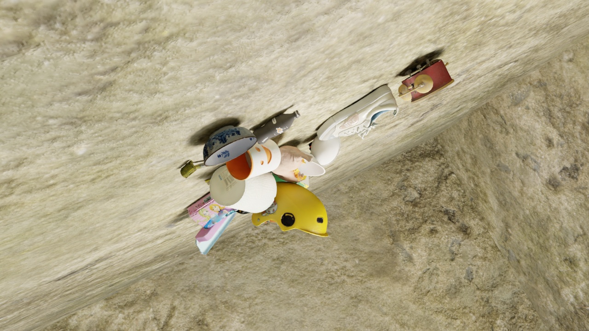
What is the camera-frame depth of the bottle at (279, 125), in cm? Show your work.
Edge pixels: (256, 136), (299, 113)
Physical size across the line of sight ≈ 10.6 cm
Size in the image = √((299 − 256)² + (136 − 113)²) = 49 px
Focal length ≈ 420 px
Distance = focal length × physical size ÷ size in the image = 420 × 10.6 ÷ 49 = 90.9 cm
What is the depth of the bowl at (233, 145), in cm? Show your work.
Edge pixels: (204, 163), (256, 137)
Physical size across the line of sight ≈ 11.3 cm
Size in the image = √((256 − 204)² + (163 − 137)²) = 58 px
Distance = focal length × physical size ÷ size in the image = 420 × 11.3 ÷ 58 = 81.8 cm
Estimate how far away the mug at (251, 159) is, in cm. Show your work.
Edge pixels: (227, 169), (280, 152)
Physical size across the line of sight ≈ 12.9 cm
Size in the image = √((280 − 227)² + (169 − 152)²) = 56 px
Distance = focal length × physical size ÷ size in the image = 420 × 12.9 ÷ 56 = 96.8 cm
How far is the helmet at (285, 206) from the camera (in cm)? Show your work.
Edge pixels: (252, 214), (327, 225)
Physical size across the line of sight ≈ 22.9 cm
Size in the image = √((327 − 252)² + (225 − 214)²) = 76 px
Distance = focal length × physical size ÷ size in the image = 420 × 22.9 ÷ 76 = 126.6 cm
